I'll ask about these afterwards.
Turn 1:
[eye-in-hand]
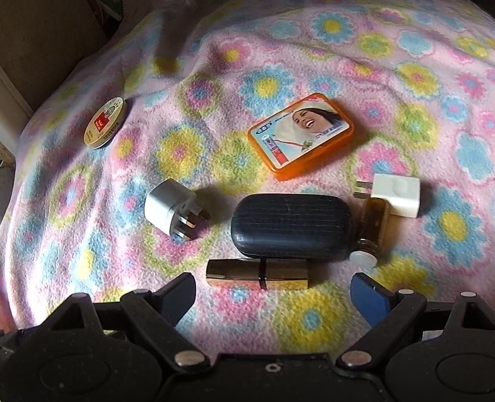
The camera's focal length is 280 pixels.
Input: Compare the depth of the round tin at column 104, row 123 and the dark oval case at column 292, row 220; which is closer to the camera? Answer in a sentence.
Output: Pretty sure it's the dark oval case.
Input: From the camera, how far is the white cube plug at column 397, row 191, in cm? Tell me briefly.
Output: Roughly 19.8 cm from the viewpoint.
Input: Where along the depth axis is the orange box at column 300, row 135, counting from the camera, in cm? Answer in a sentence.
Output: Its depth is about 23.7 cm.
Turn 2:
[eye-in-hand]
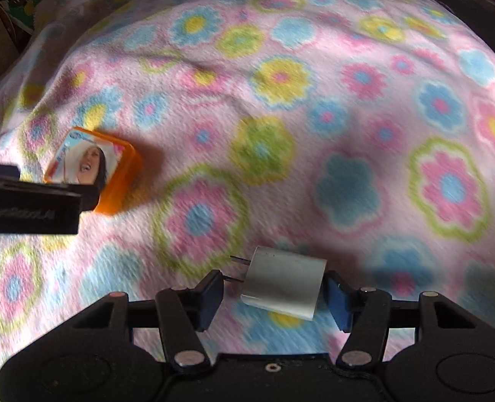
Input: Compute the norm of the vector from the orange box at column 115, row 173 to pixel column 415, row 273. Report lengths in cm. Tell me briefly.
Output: Approximately 20.9 cm.
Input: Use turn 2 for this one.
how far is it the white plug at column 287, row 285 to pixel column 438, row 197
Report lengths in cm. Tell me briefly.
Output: Roughly 12.1 cm in a straight line.
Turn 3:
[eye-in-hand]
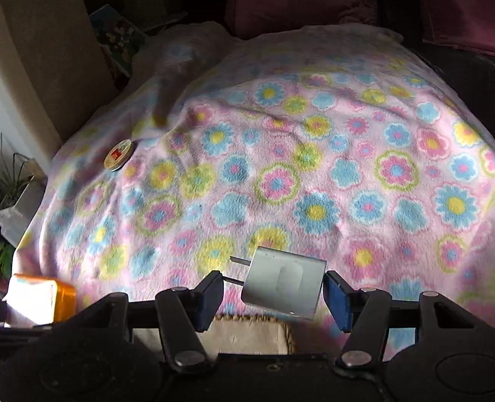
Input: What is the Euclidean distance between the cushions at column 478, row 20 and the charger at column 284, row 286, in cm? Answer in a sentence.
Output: That's roughly 127.6 cm.
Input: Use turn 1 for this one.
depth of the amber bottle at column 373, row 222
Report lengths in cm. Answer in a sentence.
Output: The camera is 18.9 cm from the amber bottle at column 373, row 222.
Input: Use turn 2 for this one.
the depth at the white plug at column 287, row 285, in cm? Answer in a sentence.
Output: That's 12.5 cm.
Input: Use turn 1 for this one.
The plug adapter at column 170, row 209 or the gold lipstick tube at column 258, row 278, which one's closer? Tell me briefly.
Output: Going with the gold lipstick tube.
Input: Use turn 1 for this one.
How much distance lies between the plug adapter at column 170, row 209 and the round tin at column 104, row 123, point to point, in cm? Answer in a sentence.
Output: That's roughly 18.8 cm.
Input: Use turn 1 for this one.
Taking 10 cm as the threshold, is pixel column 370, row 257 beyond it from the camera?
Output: yes
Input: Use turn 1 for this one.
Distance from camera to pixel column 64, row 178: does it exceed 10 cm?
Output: yes
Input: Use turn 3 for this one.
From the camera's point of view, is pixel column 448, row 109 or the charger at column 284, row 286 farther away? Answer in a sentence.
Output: Pixel column 448, row 109 is the farther one.
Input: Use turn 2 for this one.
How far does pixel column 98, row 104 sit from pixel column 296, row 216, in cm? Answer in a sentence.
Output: My estimate is 20.9 cm.
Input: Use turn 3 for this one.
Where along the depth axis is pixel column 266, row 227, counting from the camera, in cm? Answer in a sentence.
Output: The depth is 35.9 cm.
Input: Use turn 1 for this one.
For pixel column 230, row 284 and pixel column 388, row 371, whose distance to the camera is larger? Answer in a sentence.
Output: Pixel column 230, row 284 is further away.
